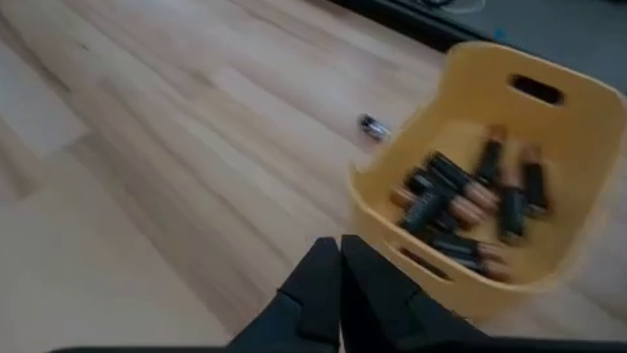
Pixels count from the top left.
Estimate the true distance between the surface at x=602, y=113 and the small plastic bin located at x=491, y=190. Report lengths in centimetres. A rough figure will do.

7

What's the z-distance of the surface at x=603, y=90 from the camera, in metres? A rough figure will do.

0.24

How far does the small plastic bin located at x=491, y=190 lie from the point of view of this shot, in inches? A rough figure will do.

10

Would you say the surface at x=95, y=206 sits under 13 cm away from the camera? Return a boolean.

false

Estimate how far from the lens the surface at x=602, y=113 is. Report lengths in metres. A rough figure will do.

0.25

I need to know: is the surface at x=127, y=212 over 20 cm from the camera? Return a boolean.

true

